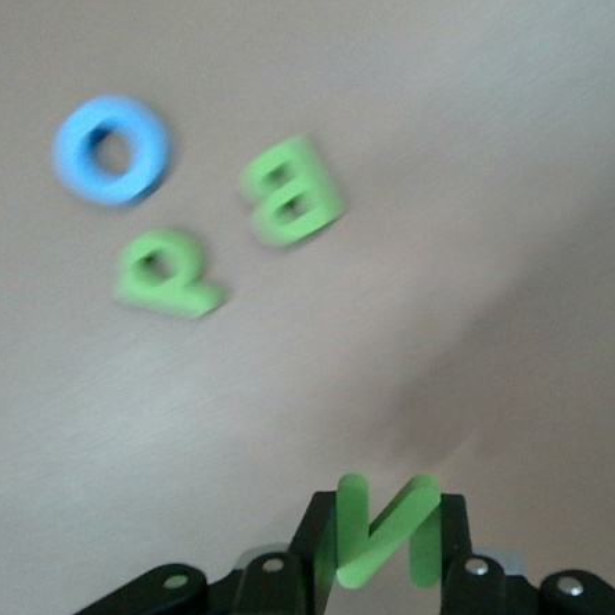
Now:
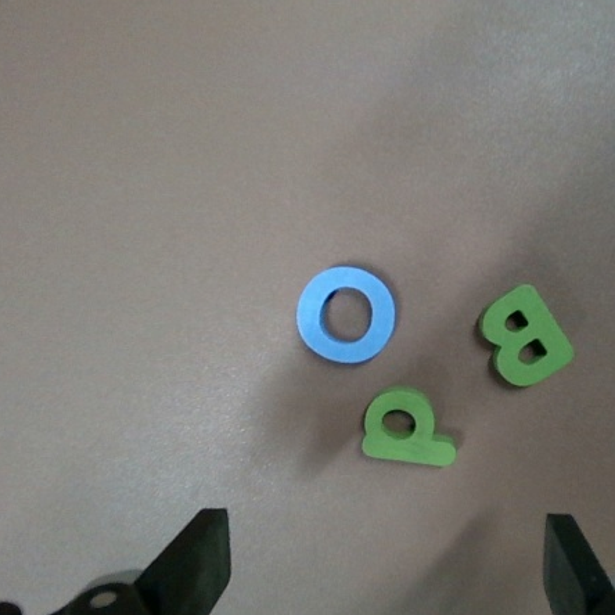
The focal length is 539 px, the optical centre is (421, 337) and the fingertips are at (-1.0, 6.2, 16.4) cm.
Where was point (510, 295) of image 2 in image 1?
[275, 149]
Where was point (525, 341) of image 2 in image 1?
[286, 198]
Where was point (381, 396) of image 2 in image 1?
[136, 241]
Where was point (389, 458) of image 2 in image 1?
[136, 306]
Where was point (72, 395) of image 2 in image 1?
out of view
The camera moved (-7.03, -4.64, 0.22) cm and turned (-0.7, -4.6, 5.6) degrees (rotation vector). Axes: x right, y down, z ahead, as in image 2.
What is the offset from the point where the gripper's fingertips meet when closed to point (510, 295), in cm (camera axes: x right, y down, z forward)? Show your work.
In image 1: (275, 149)
Lens distortion: small
Corrected for the turn = (275, 149) rotated by (0.7, 4.6, -5.6) degrees = (302, 158)
Parallax in x = 302 - 510 = -208 px
Pixels from centre = 302 - 421 = -119 px
Depth = (focal length × move right - pixels from centre × move ahead) / parallax = (539 × (-7.03) - (-119) × 0.22) / (-208) = (-3789.17 - (-26.18)) / (-208) = -3762.99 / (-208) = 18.1 cm
Right of the camera = (x - centre x) × depth / focal length = (510 - 421) × 18.1 / 539 = 3.0 cm
Down from the camera = (y - centre y) × depth / focal length = (295 - 337) × 18.1 / 539 = -1.4 cm
Offset = (right, down, depth) - fingertips = (3.0, -1.4, 18.1) - (-1.0, 6.2, 16.4) = (4.0, -7.6, 1.7) cm
Would closing now pinch that exact spot? no
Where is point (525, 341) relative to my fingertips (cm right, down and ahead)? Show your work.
In image 1: (286, 198)
Lens distortion: small
Corrected for the turn = (286, 198) rotated by (0.7, 4.6, -5.6) degrees = (318, 205)
Parallax in x = 318 - 525 = -207 px
Pixels from centre = 318 - 421 = -103 px
Depth = (focal length × move right - pixels from centre × move ahead) / parallax = (539 × (-7.03) - (-103) × 0.22) / (-207) = (-3789.17 - (-22.66)) / (-207) = -3766.51 / (-207) = 18.2 cm
Right of the camera = (x - centre x) × depth / focal length = (525 - 421) × 18.2 / 539 = 3.5 cm
Down from the camera = (y - centre y) × depth / focal length = (341 - 337) × 18.2 / 539 = 0.1 cm
Offset = (right, down, depth) - fingertips = (3.5, 0.1, 18.2) - (-1.0, 6.2, 16.4) = (4.5, -6.1, 1.8) cm
Would closing now pinch that exact spot? no
